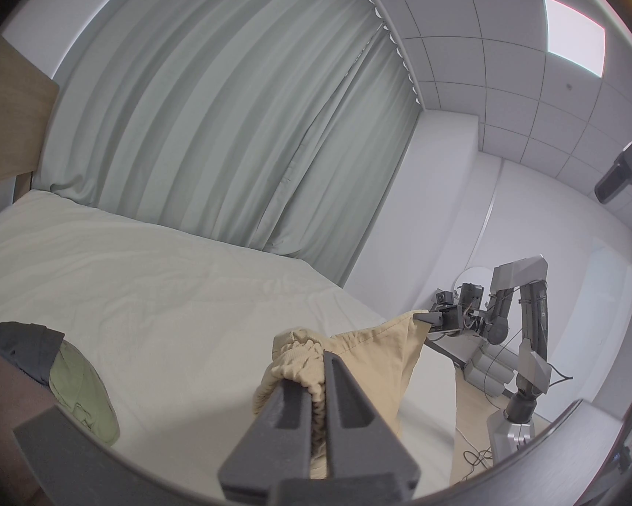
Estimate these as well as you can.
Range to pixel x=469, y=222? A rough figure will do. Answer: 2.1 metres, roughly.
Quick check: how far is pixel x=469, y=222 from pixel x=384, y=264? A rough figure will do. Answer: The distance is about 1.4 metres.
i need the depth for pixel x=202, y=312
A rough figure will do. Answer: It's about 0.5 metres away.
Pixel x=428, y=146 from pixel x=270, y=264, distance? A rough figure will do. Answer: The distance is about 2.4 metres.
Looking at this photo, what's the depth of pixel x=270, y=264? A rough figure will do. Answer: The depth is 1.2 metres.
how far away is pixel x=409, y=162 from the camera in this shot
A rough figure will do. Answer: Maybe 2.1 metres.
Estimate how far from the lens pixel x=179, y=141 is. A rough figure will do. Answer: It's roughly 0.8 metres from the lens.
